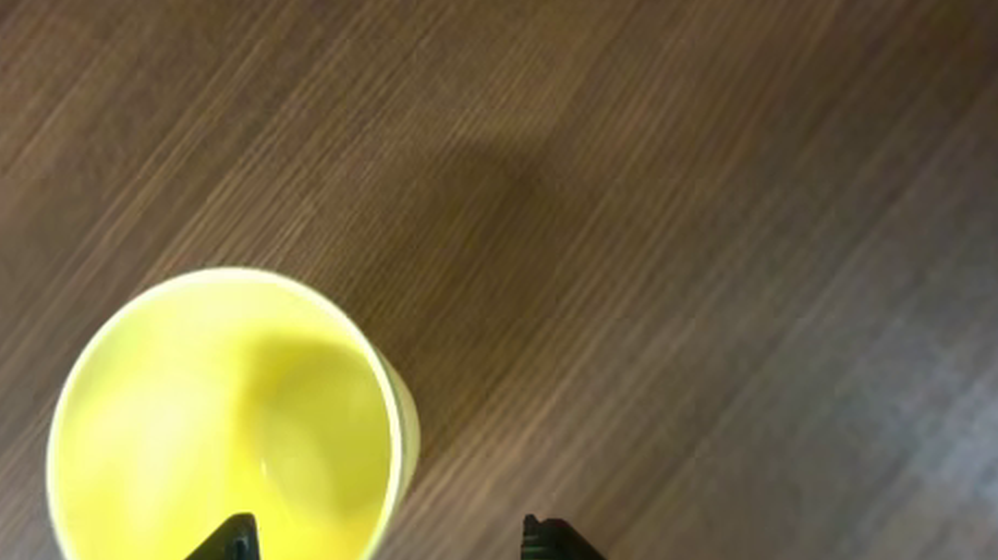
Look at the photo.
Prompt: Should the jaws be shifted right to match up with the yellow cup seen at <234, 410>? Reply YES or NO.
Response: NO.

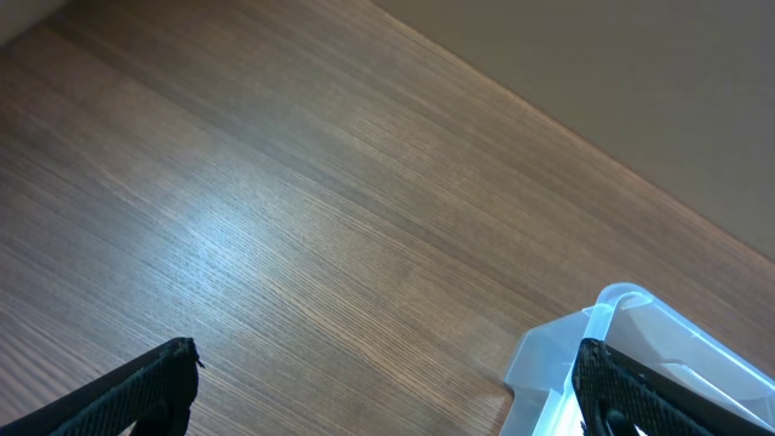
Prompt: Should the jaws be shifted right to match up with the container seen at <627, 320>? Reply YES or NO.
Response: YES.

